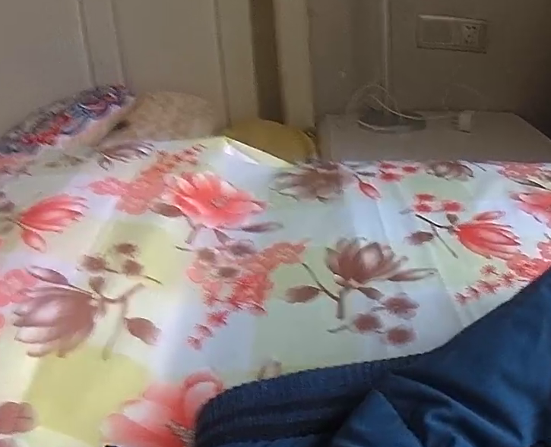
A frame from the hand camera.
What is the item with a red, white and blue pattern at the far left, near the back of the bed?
It looks like a pillow or cushion with a colourful patterned cover.
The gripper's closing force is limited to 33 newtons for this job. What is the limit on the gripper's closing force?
The gripper's closing force is limited to 33 newtons.
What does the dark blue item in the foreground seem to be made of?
It seems to be made of soft fabric.
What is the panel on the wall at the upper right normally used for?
It is normally used for plugging in and switching electrical devices.
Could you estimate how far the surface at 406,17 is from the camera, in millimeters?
990 millimeters.
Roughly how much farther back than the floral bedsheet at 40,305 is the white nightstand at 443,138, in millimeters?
685 millimeters.
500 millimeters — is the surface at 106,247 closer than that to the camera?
Yes.
